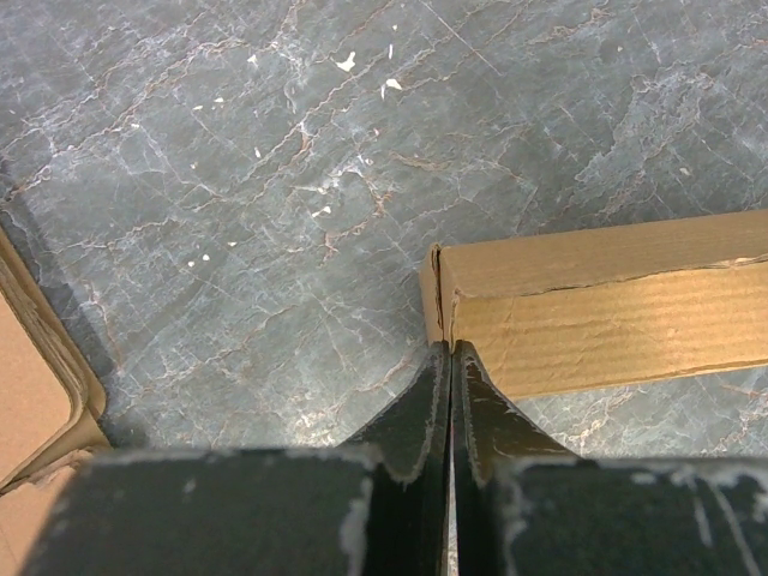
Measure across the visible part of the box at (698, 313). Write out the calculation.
Physical size ≈ 5.1 cm
Endpoints: (687, 219), (705, 372)
Size in the image = √((705 − 687)² + (372 − 219)²) = 154 px
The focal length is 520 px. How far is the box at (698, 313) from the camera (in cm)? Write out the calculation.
Distance from the camera = focal length × physical size / size in the image = 520 × 5.1 / 154 = 17.2 cm
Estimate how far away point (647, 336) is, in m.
0.167
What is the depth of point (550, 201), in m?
0.264
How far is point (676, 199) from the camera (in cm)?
27.1
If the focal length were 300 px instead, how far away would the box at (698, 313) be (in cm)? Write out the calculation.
Distance from the camera = focal length × physical size / size in the image = 300 × 5.1 / 154 = 9.9 cm
